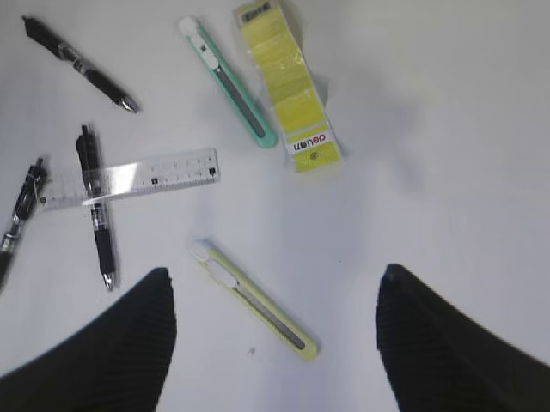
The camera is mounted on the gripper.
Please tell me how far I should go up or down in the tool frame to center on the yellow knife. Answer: down: 0.143 m
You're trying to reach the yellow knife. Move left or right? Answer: left
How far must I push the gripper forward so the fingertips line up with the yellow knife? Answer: 0.167 m
